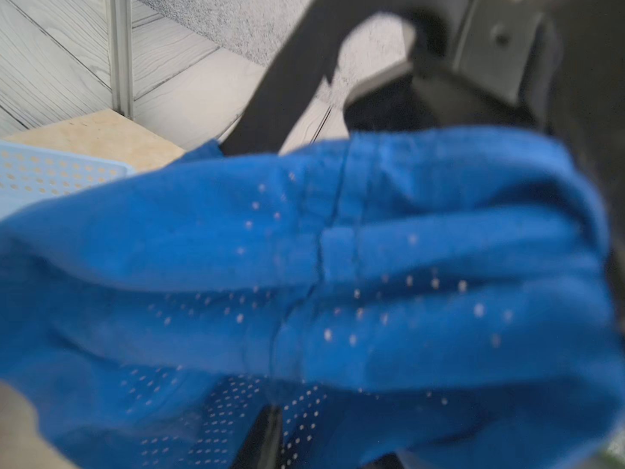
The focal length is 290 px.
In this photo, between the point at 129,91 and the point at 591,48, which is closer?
the point at 591,48

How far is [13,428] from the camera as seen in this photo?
238mm

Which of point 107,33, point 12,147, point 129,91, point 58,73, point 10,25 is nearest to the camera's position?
point 12,147

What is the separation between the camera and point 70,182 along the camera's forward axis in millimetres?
401

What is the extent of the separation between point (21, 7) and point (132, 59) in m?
0.182

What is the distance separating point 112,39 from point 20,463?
67.4cm

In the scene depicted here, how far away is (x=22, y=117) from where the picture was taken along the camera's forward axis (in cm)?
50.3

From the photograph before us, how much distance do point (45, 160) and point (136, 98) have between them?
1.153 ft

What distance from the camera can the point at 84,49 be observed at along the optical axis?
563 millimetres

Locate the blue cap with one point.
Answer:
(285, 289)

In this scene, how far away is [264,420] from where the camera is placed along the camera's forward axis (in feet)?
0.249

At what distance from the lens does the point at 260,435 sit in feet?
0.231

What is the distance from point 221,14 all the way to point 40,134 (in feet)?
1.264

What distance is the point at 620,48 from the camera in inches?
2.19

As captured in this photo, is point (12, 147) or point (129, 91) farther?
point (129, 91)

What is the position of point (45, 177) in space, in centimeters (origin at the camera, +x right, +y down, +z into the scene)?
(-36.3, -7.2, 38.6)

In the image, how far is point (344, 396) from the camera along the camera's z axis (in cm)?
7.5

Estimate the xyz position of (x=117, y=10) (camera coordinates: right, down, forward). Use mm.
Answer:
(-375, -401, 568)
